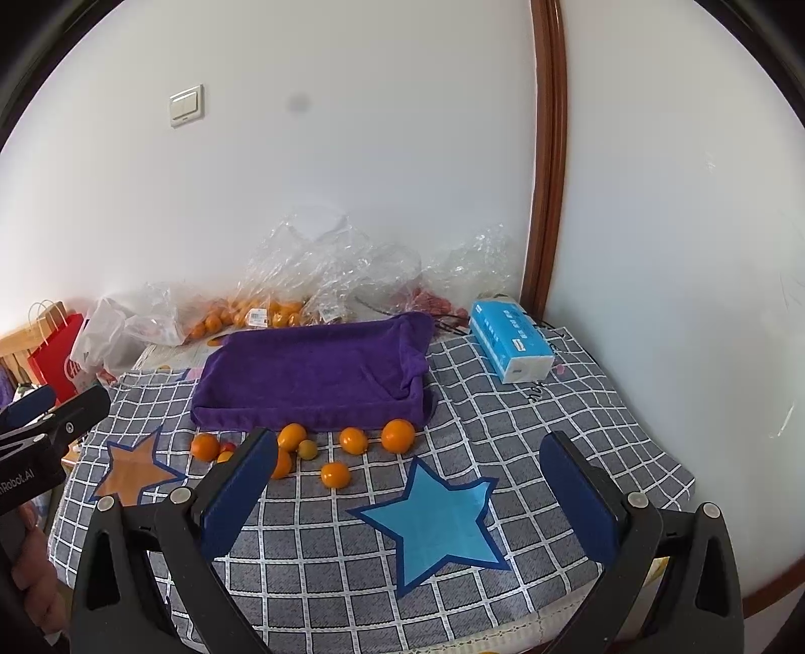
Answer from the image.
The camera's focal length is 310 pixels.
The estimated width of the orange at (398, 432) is 4 centimeters.
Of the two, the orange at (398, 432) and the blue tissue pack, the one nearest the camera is the orange.
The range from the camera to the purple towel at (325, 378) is 47 centimeters.
